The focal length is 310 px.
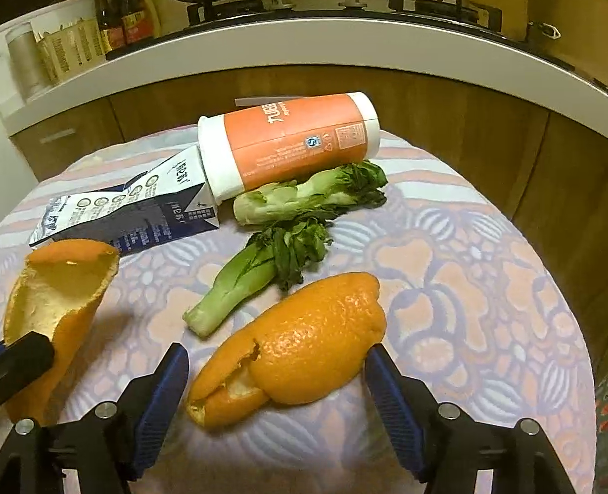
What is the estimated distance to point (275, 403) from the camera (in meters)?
0.117

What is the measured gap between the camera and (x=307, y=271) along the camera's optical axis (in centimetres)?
16.3

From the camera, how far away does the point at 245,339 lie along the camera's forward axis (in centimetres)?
11.0

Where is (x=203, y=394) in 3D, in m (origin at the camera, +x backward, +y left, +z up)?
(-0.096, 0.036, -0.053)

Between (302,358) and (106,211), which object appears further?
(106,211)

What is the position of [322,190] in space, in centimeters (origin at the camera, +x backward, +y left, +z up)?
(-17.7, -1.1, 3.3)

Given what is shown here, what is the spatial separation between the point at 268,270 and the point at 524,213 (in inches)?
14.70

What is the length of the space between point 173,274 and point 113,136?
401mm

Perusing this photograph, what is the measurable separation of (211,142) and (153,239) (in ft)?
0.238

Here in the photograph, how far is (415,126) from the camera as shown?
31.1cm

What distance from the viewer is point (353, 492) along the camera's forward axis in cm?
8.9

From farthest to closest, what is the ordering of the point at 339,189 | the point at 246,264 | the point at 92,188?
the point at 92,188 → the point at 339,189 → the point at 246,264

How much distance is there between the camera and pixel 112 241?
0.557 ft

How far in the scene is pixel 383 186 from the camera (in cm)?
20.3

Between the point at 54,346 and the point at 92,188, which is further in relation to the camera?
the point at 92,188

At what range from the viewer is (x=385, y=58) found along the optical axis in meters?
0.255

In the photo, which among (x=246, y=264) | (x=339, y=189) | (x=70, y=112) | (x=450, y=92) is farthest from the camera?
(x=70, y=112)

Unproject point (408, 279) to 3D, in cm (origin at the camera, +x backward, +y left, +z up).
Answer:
(-15.3, -5.5, -1.6)

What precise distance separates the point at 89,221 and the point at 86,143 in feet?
1.389

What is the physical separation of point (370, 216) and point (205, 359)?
0.414 ft

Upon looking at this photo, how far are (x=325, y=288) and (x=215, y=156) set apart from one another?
4.14 inches

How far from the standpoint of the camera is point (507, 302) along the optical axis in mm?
142

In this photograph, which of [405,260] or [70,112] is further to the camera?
[70,112]
